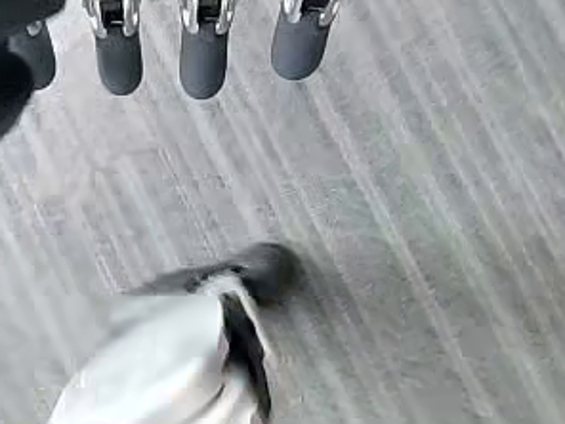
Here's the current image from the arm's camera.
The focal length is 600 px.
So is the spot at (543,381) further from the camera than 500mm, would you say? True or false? True.
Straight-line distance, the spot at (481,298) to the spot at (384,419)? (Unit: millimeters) 149mm or so.
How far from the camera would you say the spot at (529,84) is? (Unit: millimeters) It's 610mm away.
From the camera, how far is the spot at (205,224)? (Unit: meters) The spot at (205,224) sits about 0.633m away.
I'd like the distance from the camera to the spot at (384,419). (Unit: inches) 25.5in from the camera.
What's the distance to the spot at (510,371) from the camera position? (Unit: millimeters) It's about 637mm away.
